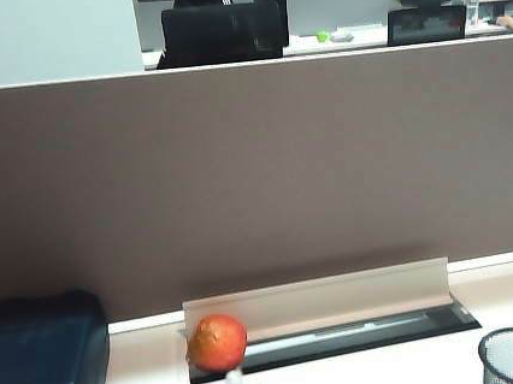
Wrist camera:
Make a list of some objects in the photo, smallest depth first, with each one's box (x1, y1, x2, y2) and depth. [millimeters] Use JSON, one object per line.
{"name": "orange-red fruit", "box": [187, 314, 247, 372], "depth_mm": 648}
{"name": "computer monitor", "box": [159, 0, 283, 67], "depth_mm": 1421}
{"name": "computer monitor", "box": [388, 6, 466, 47], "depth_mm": 3064}

